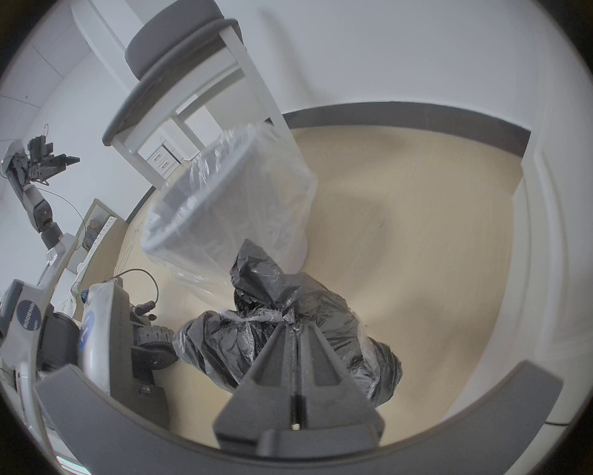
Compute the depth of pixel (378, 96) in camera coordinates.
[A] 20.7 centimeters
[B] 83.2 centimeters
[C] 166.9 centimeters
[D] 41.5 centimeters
D
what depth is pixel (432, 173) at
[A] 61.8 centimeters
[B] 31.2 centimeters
B
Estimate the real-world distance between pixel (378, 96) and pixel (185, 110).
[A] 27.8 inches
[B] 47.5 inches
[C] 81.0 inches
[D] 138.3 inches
A
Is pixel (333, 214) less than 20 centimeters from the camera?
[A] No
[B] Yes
A
